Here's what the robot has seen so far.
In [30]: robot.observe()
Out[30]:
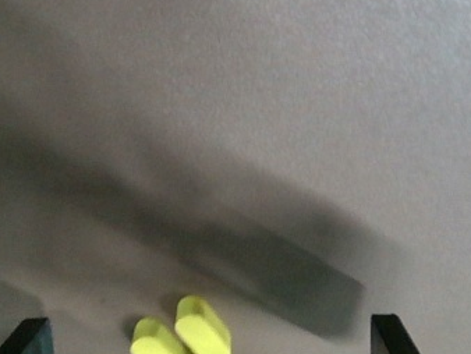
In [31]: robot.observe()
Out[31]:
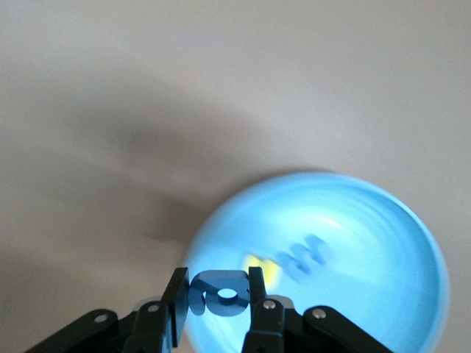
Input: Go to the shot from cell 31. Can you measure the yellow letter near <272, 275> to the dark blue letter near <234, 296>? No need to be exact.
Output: 0.09 meters
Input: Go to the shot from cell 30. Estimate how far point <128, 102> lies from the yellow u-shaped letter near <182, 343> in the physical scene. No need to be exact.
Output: 0.07 meters
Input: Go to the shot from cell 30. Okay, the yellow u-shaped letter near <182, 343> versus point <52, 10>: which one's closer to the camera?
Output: Point <52, 10>
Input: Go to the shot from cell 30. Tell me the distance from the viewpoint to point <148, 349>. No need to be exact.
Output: 0.15 meters
